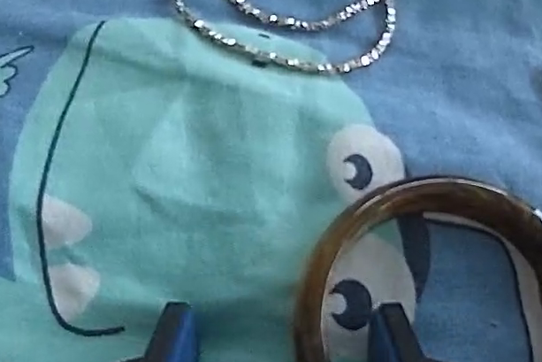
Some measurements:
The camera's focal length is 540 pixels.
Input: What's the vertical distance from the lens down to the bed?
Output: It's 4.6 inches up.
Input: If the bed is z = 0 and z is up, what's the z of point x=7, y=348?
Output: Its height is 0.0 inches.
